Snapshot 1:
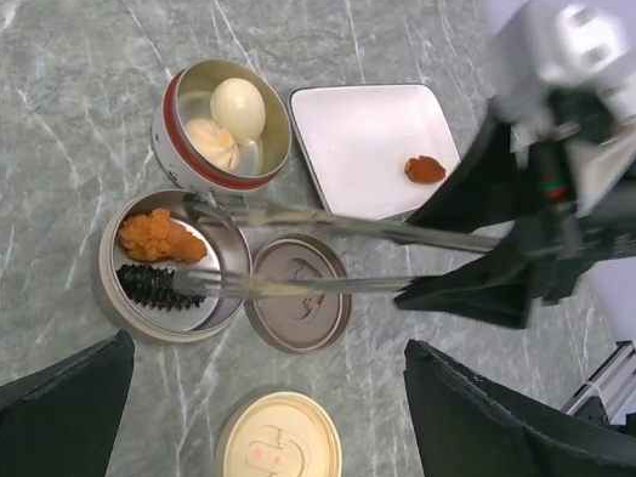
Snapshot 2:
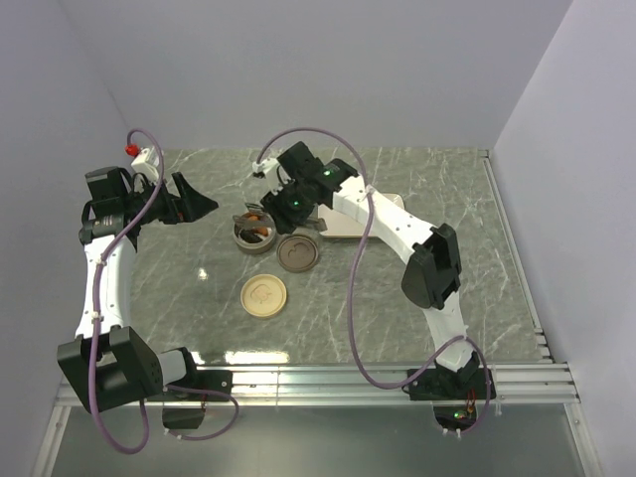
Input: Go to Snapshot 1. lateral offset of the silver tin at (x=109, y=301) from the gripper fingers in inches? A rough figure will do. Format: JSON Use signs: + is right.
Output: {"right_in": -5}
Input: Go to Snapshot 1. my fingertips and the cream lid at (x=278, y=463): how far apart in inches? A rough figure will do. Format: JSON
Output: {"value_in": 11}
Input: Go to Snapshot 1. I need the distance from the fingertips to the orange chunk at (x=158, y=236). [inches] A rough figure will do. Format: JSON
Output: {"value_in": 9}
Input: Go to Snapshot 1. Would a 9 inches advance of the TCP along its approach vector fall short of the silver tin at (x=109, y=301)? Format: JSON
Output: {"value": false}
